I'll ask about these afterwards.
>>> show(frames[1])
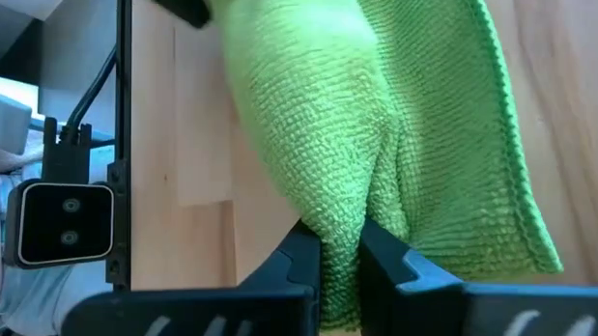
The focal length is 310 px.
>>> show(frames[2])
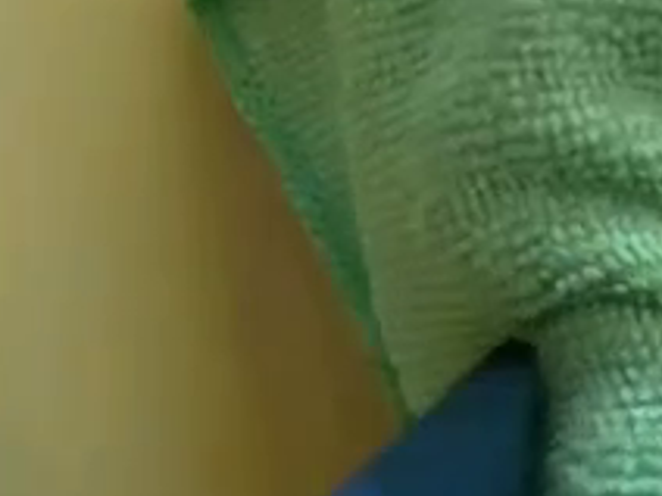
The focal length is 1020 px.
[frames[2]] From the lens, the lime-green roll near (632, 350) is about 8.7 cm away.
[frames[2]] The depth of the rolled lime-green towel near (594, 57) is 9.3 cm.
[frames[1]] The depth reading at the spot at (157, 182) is 14.3 cm.
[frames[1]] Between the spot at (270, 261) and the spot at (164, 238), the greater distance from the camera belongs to the spot at (164, 238).
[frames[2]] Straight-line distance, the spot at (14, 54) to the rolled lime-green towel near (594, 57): 8.1 cm.
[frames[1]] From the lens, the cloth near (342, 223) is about 8.8 cm away.
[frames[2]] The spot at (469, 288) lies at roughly 9.6 cm from the camera.
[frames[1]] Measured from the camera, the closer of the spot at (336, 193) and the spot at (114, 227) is the spot at (336, 193).
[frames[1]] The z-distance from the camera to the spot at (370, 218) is 9.3 cm.
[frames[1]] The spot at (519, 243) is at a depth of 7.7 cm.
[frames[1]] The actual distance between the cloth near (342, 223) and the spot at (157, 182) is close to 9.4 cm.
